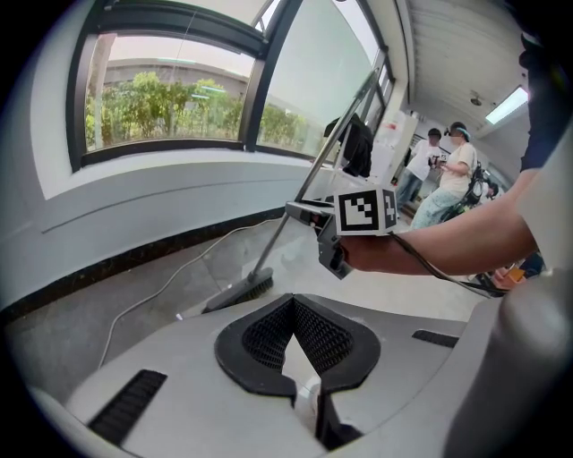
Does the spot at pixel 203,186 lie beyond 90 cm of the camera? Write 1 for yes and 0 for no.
0
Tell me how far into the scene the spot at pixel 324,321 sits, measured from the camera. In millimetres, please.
Around 70 mm
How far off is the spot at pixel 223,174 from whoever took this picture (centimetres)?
Around 49.2 cm
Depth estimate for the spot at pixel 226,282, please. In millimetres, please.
Around 479 mm
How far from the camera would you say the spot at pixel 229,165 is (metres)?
Around 0.489 m
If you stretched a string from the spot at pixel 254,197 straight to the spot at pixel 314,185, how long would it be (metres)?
Around 0.568 m
